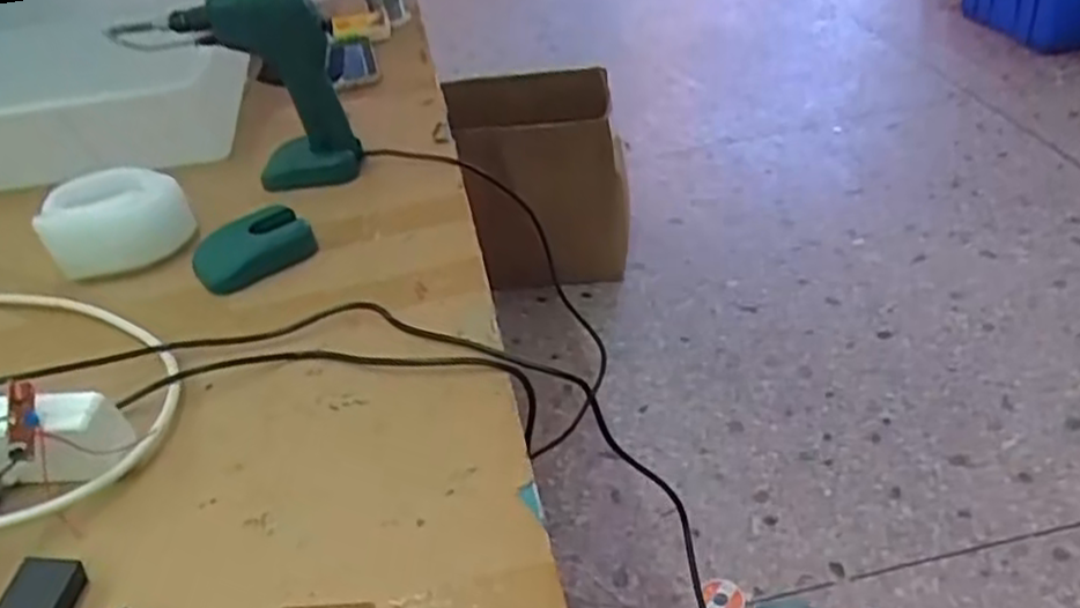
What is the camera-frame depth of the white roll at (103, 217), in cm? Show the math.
Edge pixels: (40, 241), (188, 200)
True span parallel to the image plane ≈ 13.0 cm
Apparent span = √((188 - 40)² + (241 - 200)²) = 154 px
Focal length ≈ 860 px
Depth = focal length · true span / apparent span = 860 · 13.0 / 154 = 72.6 cm
